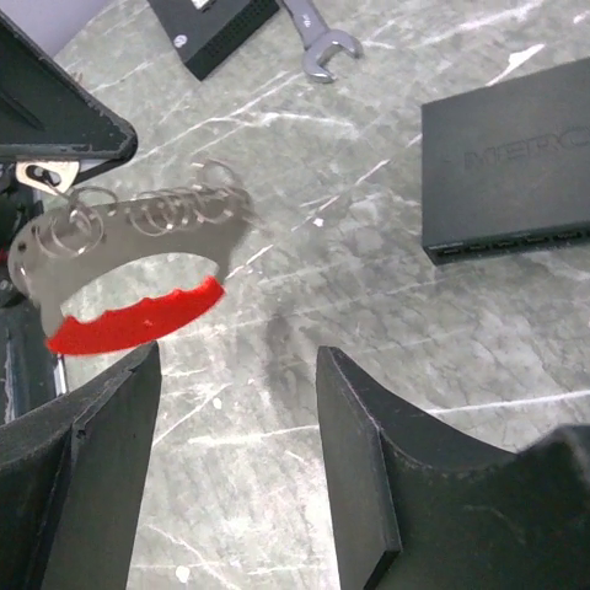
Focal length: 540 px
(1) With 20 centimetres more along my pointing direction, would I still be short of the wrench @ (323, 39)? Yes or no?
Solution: yes
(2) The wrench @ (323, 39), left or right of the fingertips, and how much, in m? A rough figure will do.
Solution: right 0.06 metres
